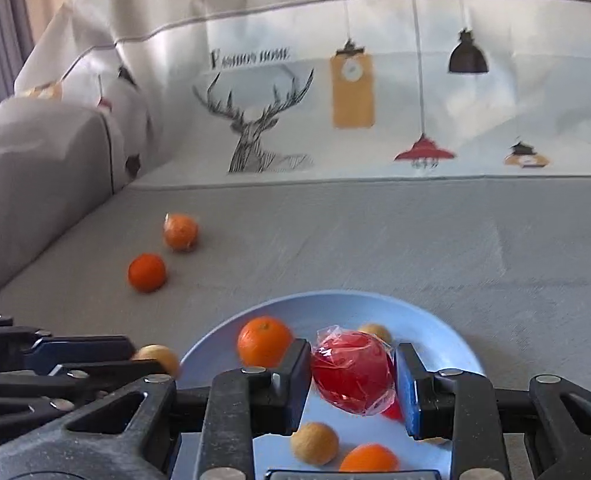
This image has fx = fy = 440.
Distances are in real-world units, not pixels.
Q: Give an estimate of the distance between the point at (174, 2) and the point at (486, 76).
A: 49.8 cm
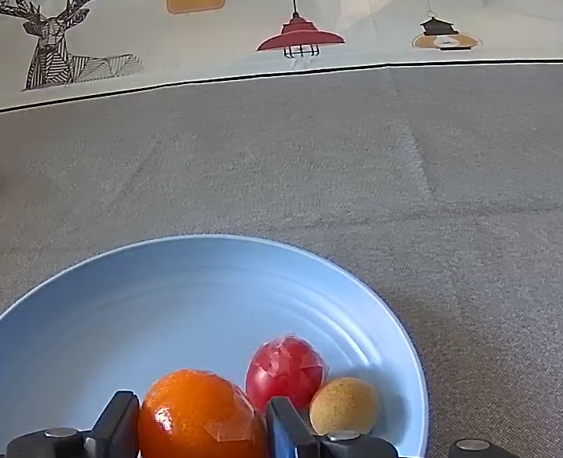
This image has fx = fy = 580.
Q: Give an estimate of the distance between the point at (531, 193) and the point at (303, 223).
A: 14.2 cm
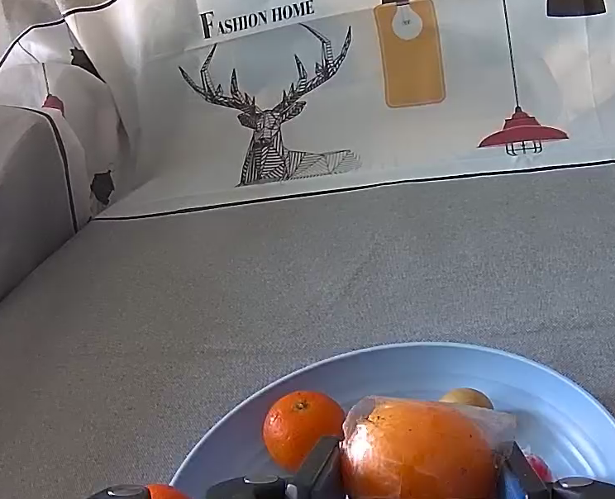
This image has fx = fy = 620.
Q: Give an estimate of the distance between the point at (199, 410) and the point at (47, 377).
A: 14.2 cm
